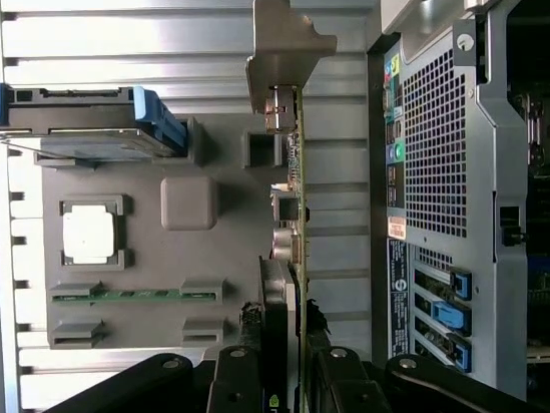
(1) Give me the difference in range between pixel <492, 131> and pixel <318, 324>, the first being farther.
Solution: 0.06m
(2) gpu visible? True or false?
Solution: true
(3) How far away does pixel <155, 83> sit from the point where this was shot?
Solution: 0.35m
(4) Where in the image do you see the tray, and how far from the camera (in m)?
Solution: <144, 260>, 0.34m
